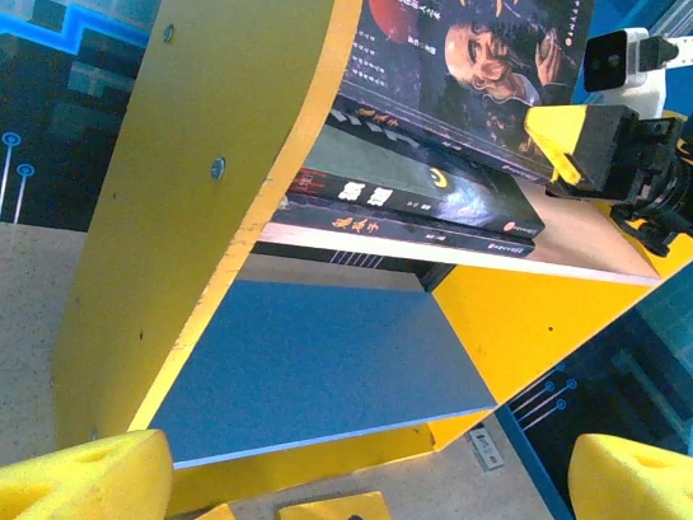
Which object, point (x=82, y=3) or point (x=338, y=47), has more distance to the camera?
a. point (x=338, y=47)
b. point (x=82, y=3)
Answer: b
What distance is there between point (x=90, y=398) and point (x=383, y=296)?
a. 0.705 metres
b. 0.403 metres
Answer: b
Does point (x=111, y=483) appear deeper in the image than point (x=24, y=242)?
a. Yes
b. No
Answer: b
Along the viewing direction, how far away is point (x=450, y=389)?
a. 0.897 metres
b. 1.790 metres
c. 0.636 metres
d. 1.267 metres
Answer: c
Where along the depth axis is point (x=90, y=398), counting from the camera?
a. 0.039 metres
b. 0.183 metres
c. 0.395 metres
d. 0.085 metres
Answer: c
